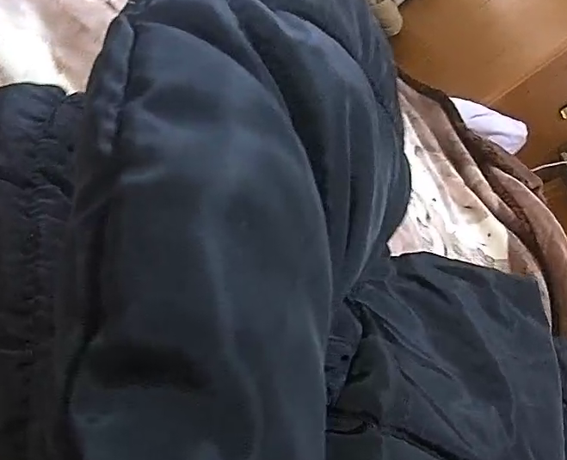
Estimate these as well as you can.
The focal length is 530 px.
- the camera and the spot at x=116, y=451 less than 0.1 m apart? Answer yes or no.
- yes
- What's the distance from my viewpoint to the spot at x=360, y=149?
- Around 0.134 m.
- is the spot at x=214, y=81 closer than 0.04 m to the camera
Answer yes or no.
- no
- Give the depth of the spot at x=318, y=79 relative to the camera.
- Looks like 0.119 m.
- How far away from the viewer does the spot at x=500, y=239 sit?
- Somewhere near 1.147 m.
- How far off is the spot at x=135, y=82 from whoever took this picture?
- The spot at x=135, y=82 sits about 0.088 m away.
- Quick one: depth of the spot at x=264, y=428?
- 0.075 m, roughly.
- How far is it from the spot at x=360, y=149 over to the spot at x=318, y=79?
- They're about 0.023 m apart.
